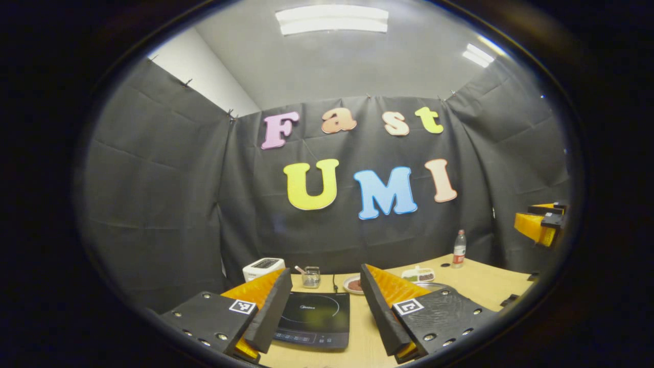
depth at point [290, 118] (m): 1.22
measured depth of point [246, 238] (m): 0.96
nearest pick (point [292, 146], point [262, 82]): point [292, 146]
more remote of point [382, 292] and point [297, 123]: point [297, 123]
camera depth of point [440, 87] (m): 1.90
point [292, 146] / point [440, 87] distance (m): 3.04
